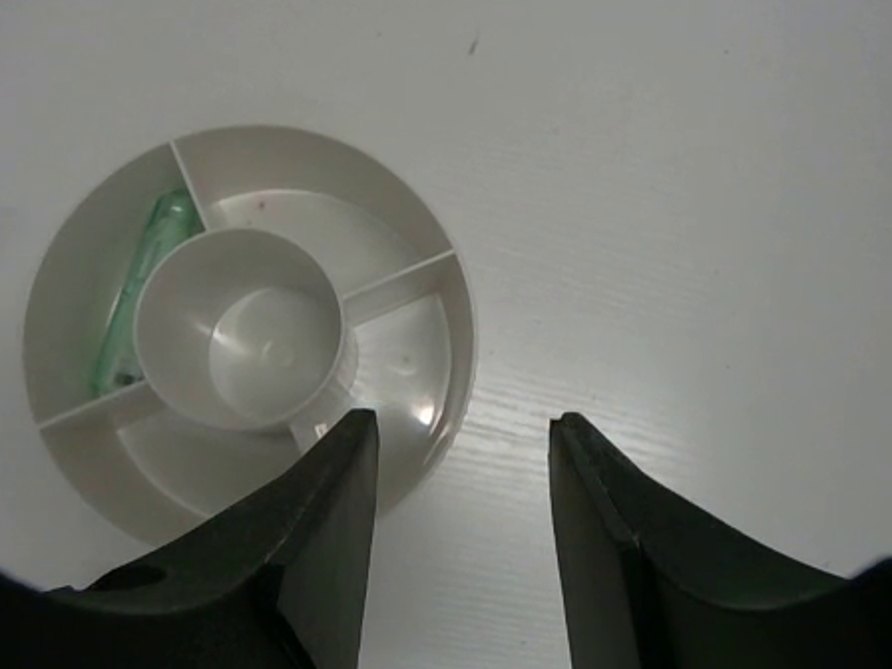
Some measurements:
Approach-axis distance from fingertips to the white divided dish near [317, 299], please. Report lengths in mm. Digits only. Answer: 82
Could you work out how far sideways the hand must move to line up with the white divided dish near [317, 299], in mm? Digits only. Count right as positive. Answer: -46
